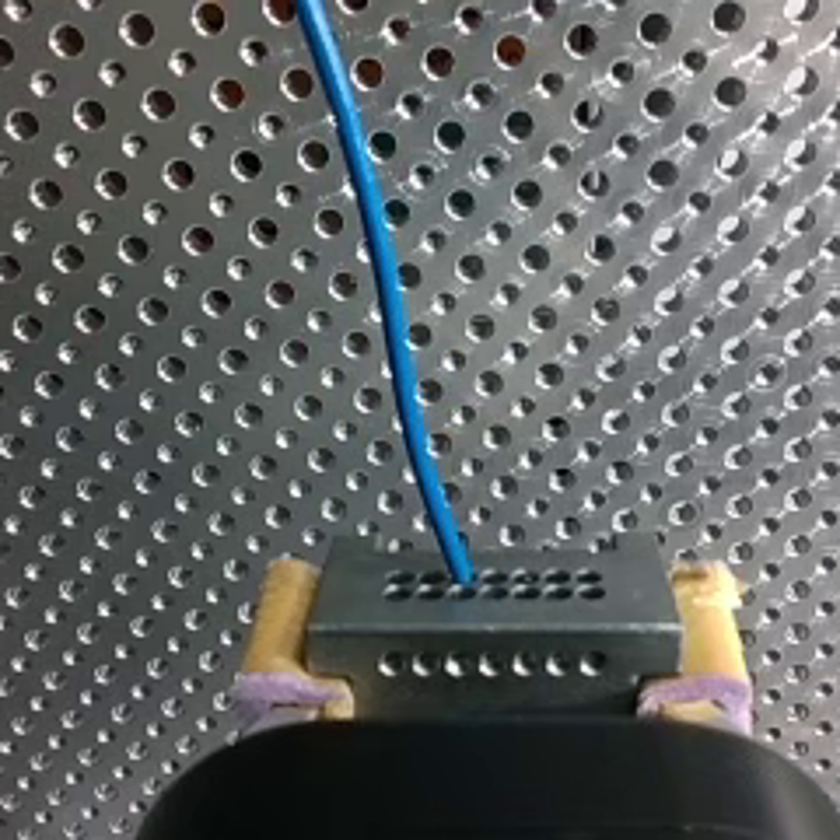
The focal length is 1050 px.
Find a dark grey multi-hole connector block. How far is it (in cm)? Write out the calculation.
Pixel: (544, 638)
Edges: (309, 629), (680, 624)
Size in the image = √((680 - 309)² + (629 - 624)²) = 371 px
Actual size ≈ 4.0 cm
Distance from the camera = focal length · actual size / size in the image = 1050 · 4.0 / 371 = 11.3 cm
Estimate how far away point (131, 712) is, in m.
0.413
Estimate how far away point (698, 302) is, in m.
0.331
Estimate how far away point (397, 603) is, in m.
0.116
